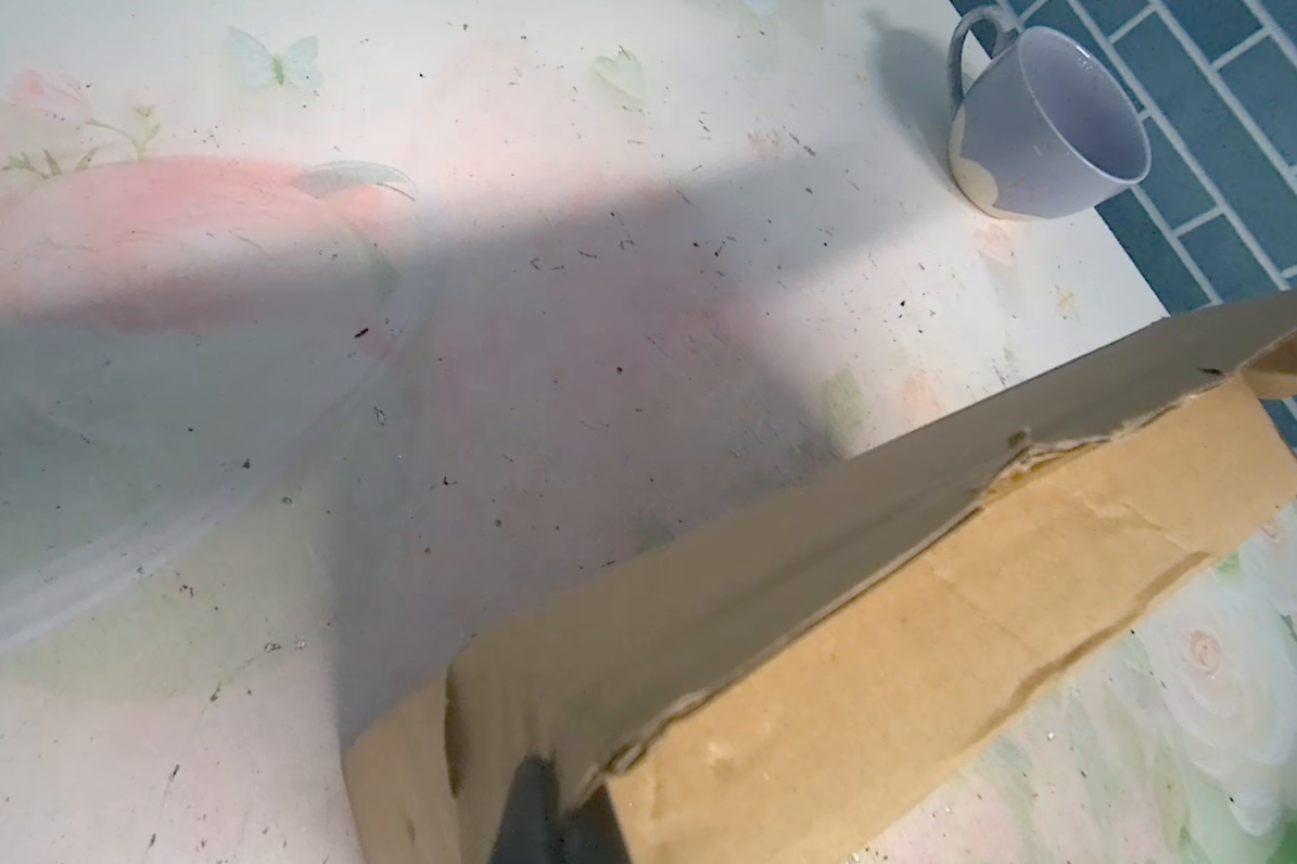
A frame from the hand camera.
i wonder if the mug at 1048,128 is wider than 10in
no
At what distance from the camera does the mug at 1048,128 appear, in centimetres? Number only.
45.0
